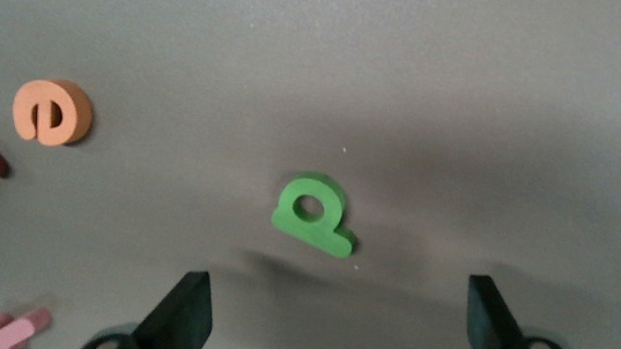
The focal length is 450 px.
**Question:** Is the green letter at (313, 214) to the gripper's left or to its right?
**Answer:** Left

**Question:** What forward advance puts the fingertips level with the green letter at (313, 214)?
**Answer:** Approx. 0.011 metres

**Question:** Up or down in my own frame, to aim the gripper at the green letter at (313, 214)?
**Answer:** Up

